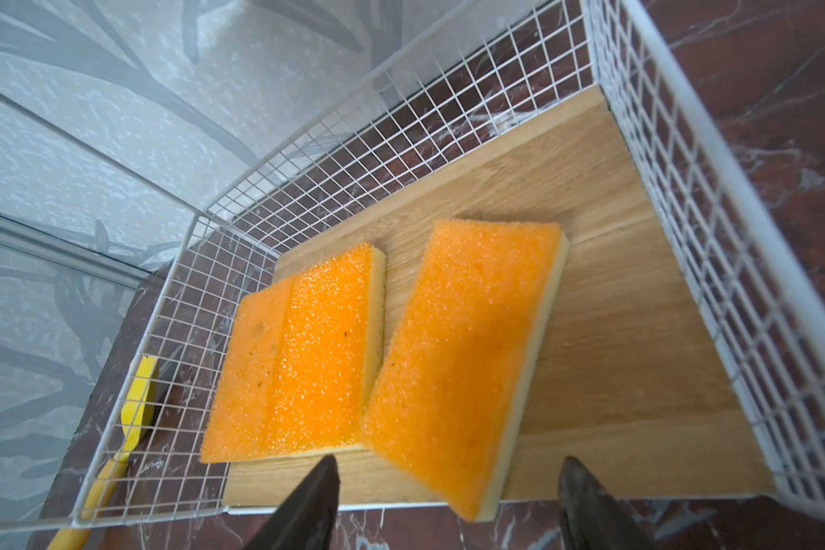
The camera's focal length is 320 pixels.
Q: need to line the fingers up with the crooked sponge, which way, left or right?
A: For the crooked sponge, it's right.
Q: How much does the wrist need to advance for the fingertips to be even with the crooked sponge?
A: Looks like 5.2 cm.
